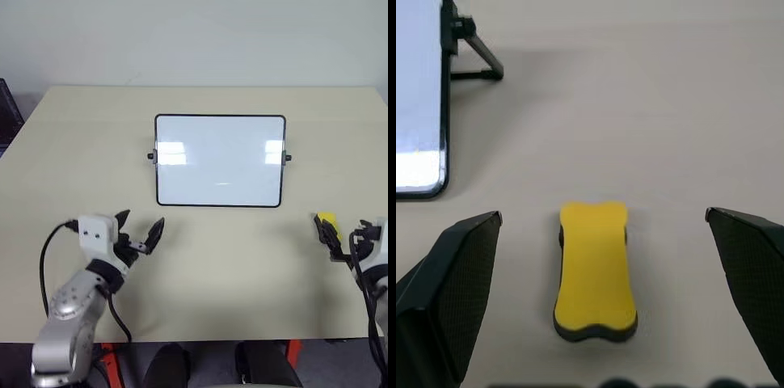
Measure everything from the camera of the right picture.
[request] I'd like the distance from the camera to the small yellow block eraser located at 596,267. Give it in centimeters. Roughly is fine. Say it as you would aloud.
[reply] sixteen centimetres
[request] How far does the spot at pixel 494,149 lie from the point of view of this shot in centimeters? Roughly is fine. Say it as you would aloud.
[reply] twenty-two centimetres
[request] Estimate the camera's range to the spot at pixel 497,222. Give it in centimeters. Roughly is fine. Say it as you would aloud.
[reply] ten centimetres
